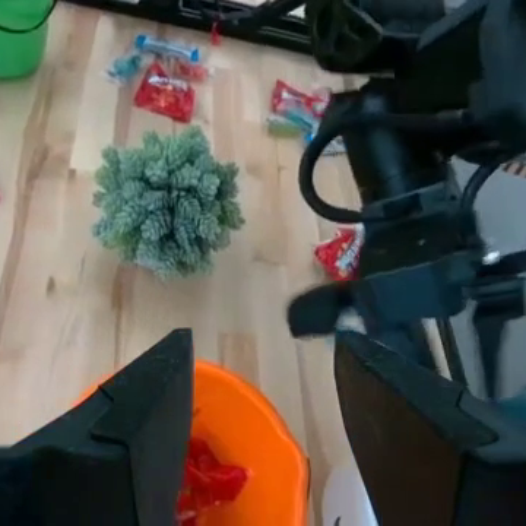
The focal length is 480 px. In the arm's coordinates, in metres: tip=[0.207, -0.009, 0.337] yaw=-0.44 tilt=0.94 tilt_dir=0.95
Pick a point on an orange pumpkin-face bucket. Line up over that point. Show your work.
Orange pumpkin-face bucket: pixel (240, 425)
Going straight down, the gripper lands at: (141, 511)
Offset right in the picture ≈ 0.062 m
Offset up in the picture ≈ 0.050 m
Picture right, in the arm's axes = (cos(yaw), sin(yaw)) = (cos(-0.44), sin(-0.44)) = (0.905, -0.426)
Picture up, in the arm's axes = (-sin(yaw), cos(yaw)) = (0.426, 0.905)
Move = offset right × picture right + offset up × picture up = 0.062 × (0.905, -0.426) + 0.050 × (0.426, 0.905) = (0.077, 0.019) m
Goal = tip + move = (0.207, -0.009) + (0.077, 0.019) = (0.284, 0.010) m
Distance to move = √(0.077² + 0.019²) = 0.079 m
Lined up to begin with (within 0.02 m)? 0.079 ≥ 0.02, so no
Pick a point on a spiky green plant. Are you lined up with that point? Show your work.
Spiky green plant: pixel (168, 190)
Going straight down, the gripper lands at: (141, 511)
Offset right in the picture ≈ -0.008 m, ignoring height (the point only appears right of the landing spot because of the viewpoint)
Offset up in the picture ≈ 0.246 m
Picture right, in the arm's axes = (cos(yaw), sin(yaw)) = (cos(-0.44), sin(-0.44)) = (0.905, -0.426)
Picture up, in the arm's axes = (-sin(yaw), cos(yaw)) = (0.426, 0.905)
Move = offset right × picture right + offset up × picture up = -0.008 × (0.905, -0.426) + 0.246 × (0.426, 0.905) = (0.098, 0.226) m
Goal = tip + move = (0.207, -0.009) + (0.098, 0.226) = (0.305, 0.217) m
Distance to move = √(0.098² + 0.226²) = 0.246 m
Lined up (within 0.02 m)? 0.246 ≥ 0.02, so no
